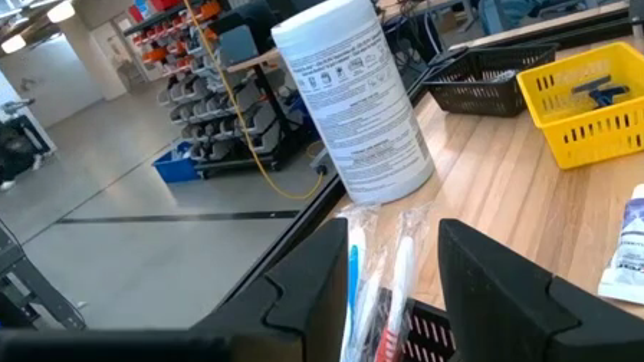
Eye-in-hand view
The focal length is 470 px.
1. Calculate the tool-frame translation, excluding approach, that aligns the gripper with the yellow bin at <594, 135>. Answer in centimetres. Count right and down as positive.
[19.8, 6.0]
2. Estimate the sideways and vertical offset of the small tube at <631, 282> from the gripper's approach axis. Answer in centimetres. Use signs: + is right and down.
[16.3, 11.3]
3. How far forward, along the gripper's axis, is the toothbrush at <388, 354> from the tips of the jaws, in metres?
0.110
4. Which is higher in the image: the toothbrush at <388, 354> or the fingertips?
the fingertips
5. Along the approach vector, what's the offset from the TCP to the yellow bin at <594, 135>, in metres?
0.290
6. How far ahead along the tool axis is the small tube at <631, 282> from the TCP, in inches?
5.9
